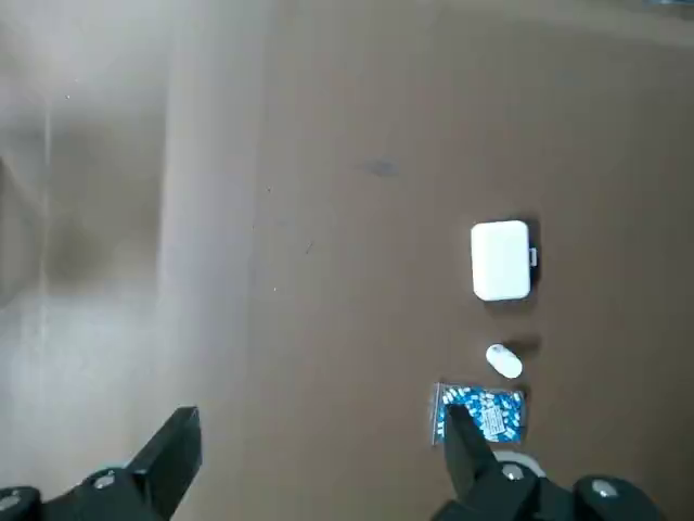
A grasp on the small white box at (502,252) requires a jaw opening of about 7.8 centimetres.
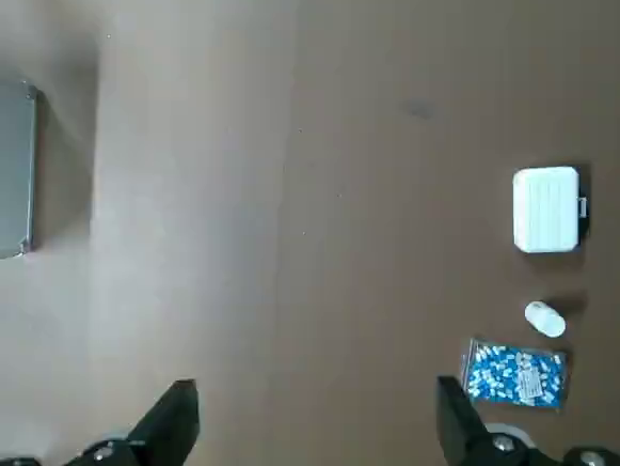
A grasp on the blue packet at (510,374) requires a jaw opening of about 8.0 centimetres.
